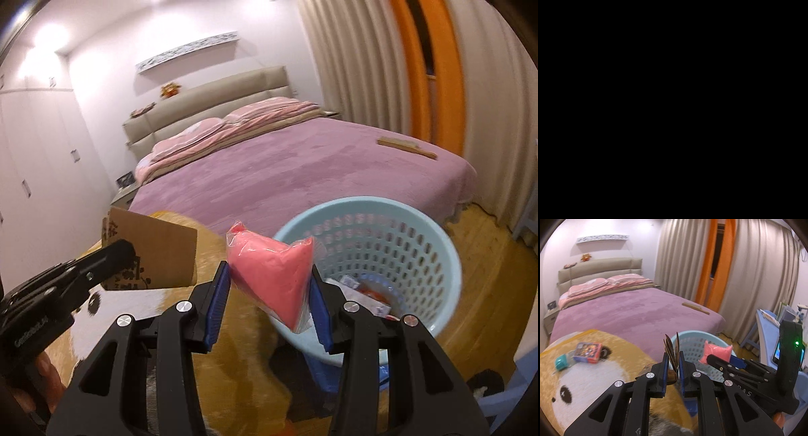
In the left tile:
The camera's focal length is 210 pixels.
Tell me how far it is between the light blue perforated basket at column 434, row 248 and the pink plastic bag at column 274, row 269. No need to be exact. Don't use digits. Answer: two hundred sixty-one millimetres
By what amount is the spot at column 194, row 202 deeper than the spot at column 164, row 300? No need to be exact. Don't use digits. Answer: six hundred thirty millimetres
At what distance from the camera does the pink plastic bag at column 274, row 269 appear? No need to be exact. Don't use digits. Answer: ninety-eight millimetres
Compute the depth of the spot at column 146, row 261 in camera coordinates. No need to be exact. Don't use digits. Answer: one hundred twenty-three millimetres
